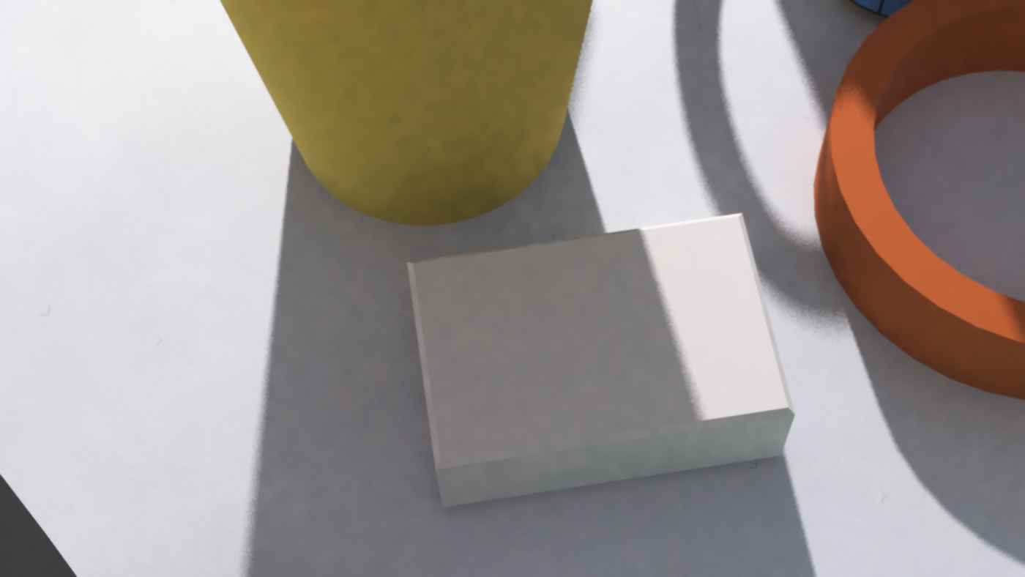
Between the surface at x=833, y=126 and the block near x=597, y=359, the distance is 7.4 centimetres.
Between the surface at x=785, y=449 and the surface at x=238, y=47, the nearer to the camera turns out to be the surface at x=785, y=449.
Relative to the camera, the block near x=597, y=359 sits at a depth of 29.6 centimetres.
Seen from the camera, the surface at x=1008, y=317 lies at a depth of 29.8 centimetres.
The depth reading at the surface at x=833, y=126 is 32.0 centimetres.
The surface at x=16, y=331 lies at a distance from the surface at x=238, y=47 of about 8.7 centimetres.
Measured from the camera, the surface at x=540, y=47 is 28.5 centimetres away.
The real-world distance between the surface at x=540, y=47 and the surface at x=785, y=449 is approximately 9.7 centimetres.
